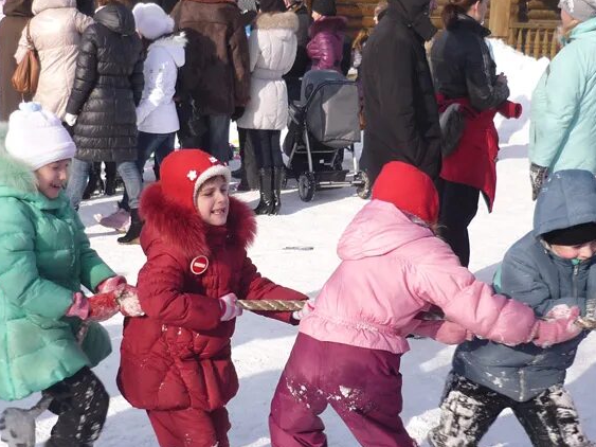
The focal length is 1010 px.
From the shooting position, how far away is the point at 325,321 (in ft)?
10.3

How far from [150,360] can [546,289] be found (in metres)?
1.27

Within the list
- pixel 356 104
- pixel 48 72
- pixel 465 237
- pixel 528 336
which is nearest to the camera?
pixel 528 336

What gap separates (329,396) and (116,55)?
15.6ft

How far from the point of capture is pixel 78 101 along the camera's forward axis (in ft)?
23.9

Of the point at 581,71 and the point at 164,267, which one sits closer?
the point at 164,267

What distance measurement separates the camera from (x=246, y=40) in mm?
8509

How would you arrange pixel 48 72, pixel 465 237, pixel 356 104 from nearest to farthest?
pixel 465 237 < pixel 48 72 < pixel 356 104

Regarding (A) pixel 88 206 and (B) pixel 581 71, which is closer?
(B) pixel 581 71

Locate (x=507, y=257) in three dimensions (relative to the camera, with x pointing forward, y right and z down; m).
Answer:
(3.26, 0.67, 0.11)

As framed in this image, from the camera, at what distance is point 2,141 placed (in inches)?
131

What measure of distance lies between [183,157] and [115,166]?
6.09 meters

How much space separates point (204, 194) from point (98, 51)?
4.34 metres

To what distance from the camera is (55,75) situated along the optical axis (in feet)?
25.0

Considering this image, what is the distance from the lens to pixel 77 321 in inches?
134

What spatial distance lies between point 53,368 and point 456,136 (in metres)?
2.99

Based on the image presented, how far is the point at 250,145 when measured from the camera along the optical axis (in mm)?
9106

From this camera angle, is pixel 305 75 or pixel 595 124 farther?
pixel 305 75

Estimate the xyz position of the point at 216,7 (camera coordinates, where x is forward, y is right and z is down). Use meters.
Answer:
(8.34, -0.66, -1.75)

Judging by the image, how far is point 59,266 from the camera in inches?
132

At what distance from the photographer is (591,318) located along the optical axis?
9.97 ft

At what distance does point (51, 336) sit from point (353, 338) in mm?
990

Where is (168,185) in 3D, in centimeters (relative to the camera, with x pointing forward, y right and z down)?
(324, -41, -12)
